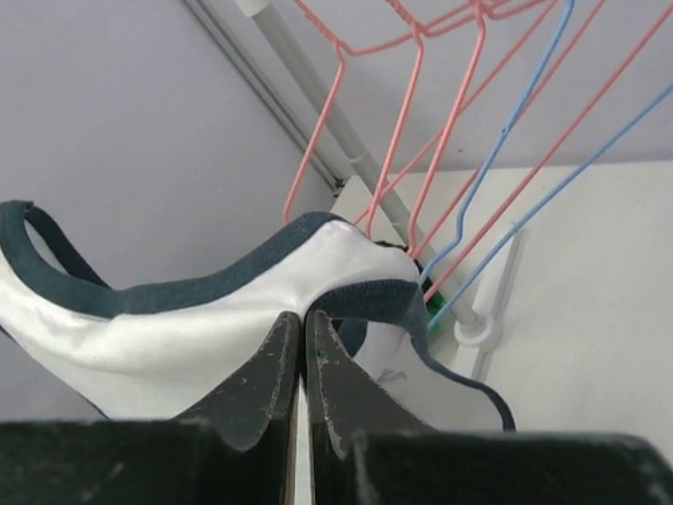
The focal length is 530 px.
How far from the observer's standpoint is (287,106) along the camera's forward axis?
1059 millimetres

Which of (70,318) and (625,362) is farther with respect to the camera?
(625,362)

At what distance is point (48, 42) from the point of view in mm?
756

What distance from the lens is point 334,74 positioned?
0.921 m

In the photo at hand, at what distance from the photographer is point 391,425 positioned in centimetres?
7.3

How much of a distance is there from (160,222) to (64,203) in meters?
0.166

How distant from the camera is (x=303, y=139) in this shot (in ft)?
3.640

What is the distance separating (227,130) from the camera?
3.262ft

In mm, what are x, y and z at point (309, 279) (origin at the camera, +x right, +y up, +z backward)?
(-10, -9, -179)

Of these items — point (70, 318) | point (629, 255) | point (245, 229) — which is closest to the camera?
point (70, 318)

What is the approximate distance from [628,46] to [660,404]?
42.0cm

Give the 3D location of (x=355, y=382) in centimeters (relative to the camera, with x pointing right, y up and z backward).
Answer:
(0.3, -2.3, -9.2)

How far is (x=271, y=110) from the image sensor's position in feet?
3.465

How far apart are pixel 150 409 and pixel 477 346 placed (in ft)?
1.780

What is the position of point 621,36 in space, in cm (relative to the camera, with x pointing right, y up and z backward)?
(34.4, 26.1, -63.7)

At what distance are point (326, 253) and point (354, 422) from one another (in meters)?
0.117

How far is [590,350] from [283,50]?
492 mm

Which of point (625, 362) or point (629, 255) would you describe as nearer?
point (625, 362)

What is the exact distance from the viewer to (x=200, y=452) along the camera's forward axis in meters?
0.033

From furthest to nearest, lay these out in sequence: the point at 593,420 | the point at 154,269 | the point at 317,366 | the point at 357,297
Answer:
1. the point at 154,269
2. the point at 593,420
3. the point at 357,297
4. the point at 317,366

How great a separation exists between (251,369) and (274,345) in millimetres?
13

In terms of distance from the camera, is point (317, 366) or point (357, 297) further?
point (357, 297)

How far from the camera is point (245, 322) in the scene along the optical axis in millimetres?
177
